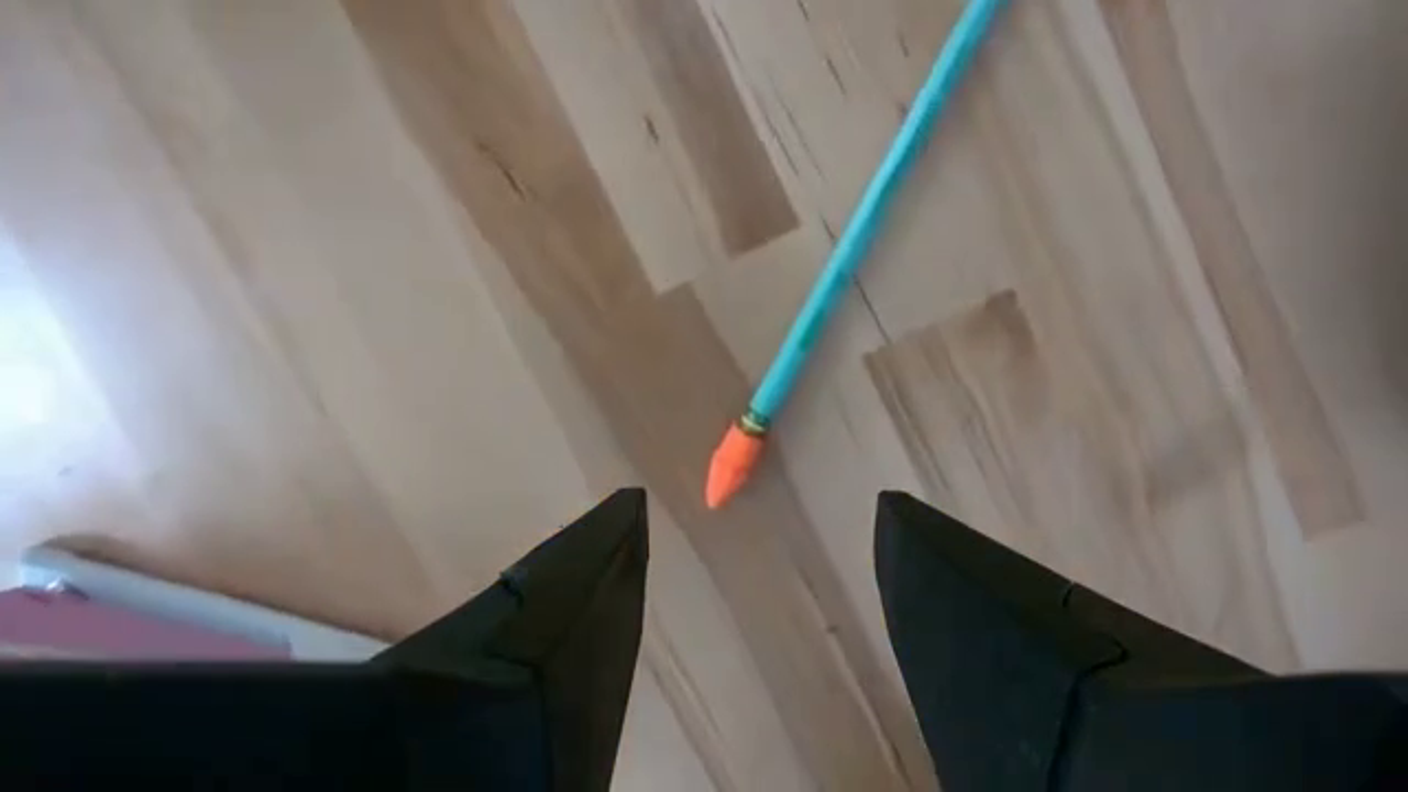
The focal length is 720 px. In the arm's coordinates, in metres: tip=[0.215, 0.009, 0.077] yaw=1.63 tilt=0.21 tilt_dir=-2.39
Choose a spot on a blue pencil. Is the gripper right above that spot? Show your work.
Blue pencil: at (740, 449)
Going straight down, the gripper lands at: (791, 410)
Gap right in the picture ≈ -0.014 m
Gap up in the picture ≈ -0.011 m
Picture right, in the arm's axes = (cos(yaw), sin(yaw)) = (cos(1.63), sin(1.63)) = (-0.059, 0.998)
Picture up, in the arm's axes = (-sin(yaw), cos(yaw)) = (-0.998, -0.059)
Move = gap right × picture right + gap up × picture up = -0.014 × (-0.059, 0.998) + (-0.011) × (-0.998, -0.059) = (0.012, -0.013) m
New position = tip + move = (0.215, 0.009) + (0.012, -0.013) = (0.227, -0.004) m
Length of the move = √(0.012² + (-0.013)²) = 0.018 m
Lined up (within 0.02 m)? 0.018 < 0.02, so yes
